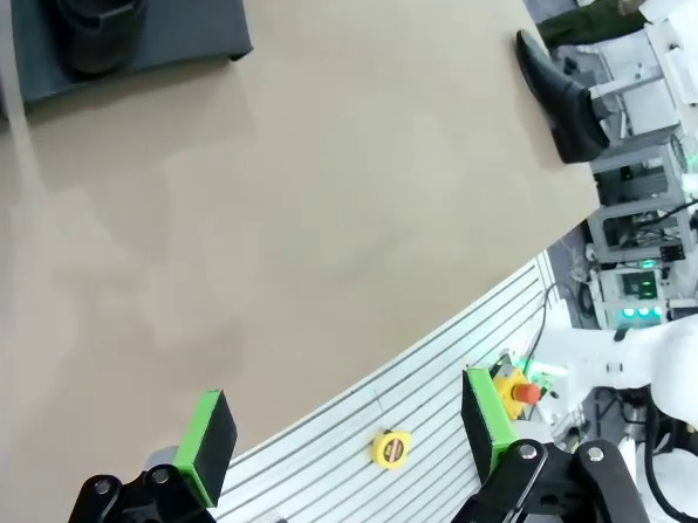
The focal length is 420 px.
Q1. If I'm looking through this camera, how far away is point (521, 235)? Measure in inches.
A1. 25.0 in

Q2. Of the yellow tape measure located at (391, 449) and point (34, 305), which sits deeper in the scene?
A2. The yellow tape measure located at (391, 449)

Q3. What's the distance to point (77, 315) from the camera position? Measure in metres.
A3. 0.316 m

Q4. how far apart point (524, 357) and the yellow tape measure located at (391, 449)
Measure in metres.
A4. 0.367 m

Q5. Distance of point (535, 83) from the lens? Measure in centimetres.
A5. 68.4 cm

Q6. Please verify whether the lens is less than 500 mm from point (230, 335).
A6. Yes

